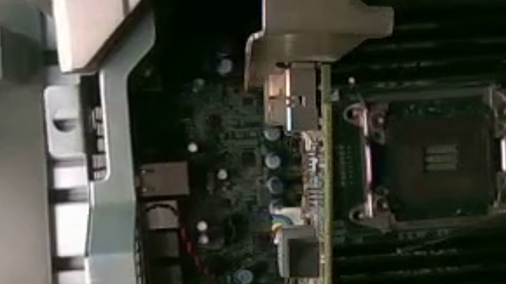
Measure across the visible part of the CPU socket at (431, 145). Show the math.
Real span ≈ 7.5 cm
Endpoints: (427, 90), (437, 226)
Apparent span = √((437 − 427)² + (226 − 90)²) = 136 px
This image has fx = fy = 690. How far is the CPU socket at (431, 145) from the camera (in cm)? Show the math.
Depth = focal length × real span / apparent span = 690 × 7.5 / 136 = 38.1 cm
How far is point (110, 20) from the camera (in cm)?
22.7
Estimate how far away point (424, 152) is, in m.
0.377
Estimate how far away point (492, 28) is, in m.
0.372
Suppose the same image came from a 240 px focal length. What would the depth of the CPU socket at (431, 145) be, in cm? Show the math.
Depth = focal length × real span / apparent span = 240 × 7.5 / 136 = 13.2 cm
